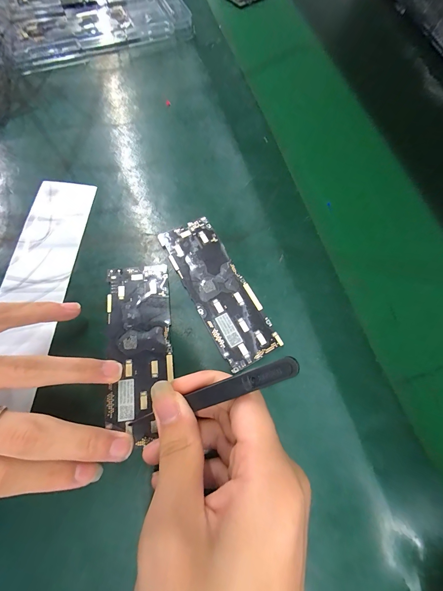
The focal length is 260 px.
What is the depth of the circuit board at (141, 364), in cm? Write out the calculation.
Edge pixels: (144, 266), (141, 447)
Actual size ≈ 12.9 cm
Apparent size = sqrt((144 - 141)^2 + (447 - 266)^2) = 181 px
Depth = focal length * actual size / apparent size = 260 * 12.9 / 181 = 18.5 cm
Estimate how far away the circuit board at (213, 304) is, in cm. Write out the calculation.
Edge pixels: (182, 227), (259, 360)
Actual size ≈ 12.2 cm
Apparent size = sqrt((259 - 182)^2 + (360 - 227)^2) = 154 px
Depth = focal length * actual size / apparent size = 260 * 12.2 / 154 = 20.6 cm
